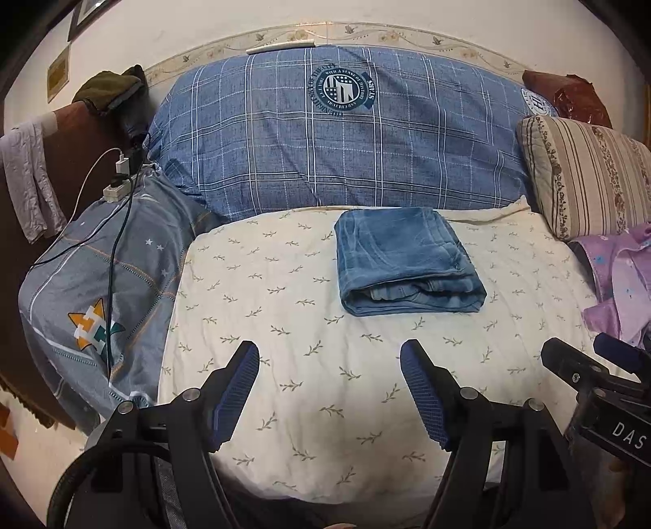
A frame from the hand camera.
depth of pixel (325, 432)
=> 26.4 centimeters.
depth of pixel (213, 269)
=> 47.8 centimeters.
depth of pixel (488, 167)
=> 59.8 centimeters.
depth of pixel (191, 140)
=> 59.0 centimeters.
depth of pixel (249, 204)
=> 64.9 centimeters.
depth of pixel (227, 246)
=> 52.2 centimeters.
Could you estimate how far pixel (116, 315) is from the camera?
=> 33.9 centimeters.
